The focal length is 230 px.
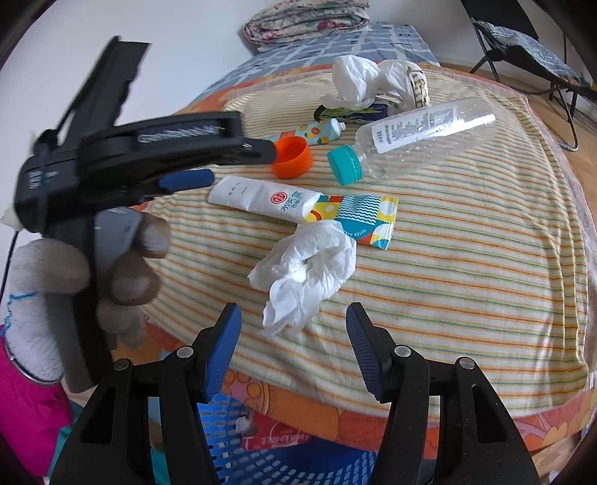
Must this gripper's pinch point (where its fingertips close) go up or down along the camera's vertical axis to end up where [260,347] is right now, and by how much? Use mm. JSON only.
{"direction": "down", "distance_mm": 37}

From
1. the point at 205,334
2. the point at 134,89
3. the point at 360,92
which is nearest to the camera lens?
the point at 205,334

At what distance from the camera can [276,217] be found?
195mm

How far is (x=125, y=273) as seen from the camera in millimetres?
98

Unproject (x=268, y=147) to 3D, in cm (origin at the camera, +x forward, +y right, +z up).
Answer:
(14.8, -1.8, 6.9)

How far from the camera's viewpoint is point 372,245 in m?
0.158

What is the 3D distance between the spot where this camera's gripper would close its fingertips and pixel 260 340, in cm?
5.1

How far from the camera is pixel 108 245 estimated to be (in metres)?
0.097

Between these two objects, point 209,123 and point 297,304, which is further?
point 297,304

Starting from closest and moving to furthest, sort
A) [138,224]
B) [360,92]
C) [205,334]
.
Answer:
[205,334]
[138,224]
[360,92]

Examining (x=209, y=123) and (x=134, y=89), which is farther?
(x=134, y=89)

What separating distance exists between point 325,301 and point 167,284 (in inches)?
6.66

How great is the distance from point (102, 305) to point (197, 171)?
0.155m

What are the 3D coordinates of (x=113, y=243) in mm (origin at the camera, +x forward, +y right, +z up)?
(99, -100, 3)

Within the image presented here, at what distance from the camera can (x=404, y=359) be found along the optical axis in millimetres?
68

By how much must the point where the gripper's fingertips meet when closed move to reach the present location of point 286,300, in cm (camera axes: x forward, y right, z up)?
(0.1, -0.6, 0.6)

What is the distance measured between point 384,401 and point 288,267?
10.0cm

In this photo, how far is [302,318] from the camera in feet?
0.415

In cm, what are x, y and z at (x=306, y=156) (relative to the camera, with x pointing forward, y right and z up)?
(21.3, 1.2, 8.9)

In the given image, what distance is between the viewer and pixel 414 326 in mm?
129

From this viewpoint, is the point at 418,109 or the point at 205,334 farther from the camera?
the point at 418,109

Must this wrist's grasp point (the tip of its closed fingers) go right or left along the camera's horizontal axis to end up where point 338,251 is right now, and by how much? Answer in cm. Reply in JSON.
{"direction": "right", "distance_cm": 2.6}

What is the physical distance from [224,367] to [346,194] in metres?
0.164

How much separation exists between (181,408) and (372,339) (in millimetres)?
73

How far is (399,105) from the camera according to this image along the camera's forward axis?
8.29 inches

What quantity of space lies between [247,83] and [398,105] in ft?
1.703

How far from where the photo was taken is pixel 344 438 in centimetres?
11.1
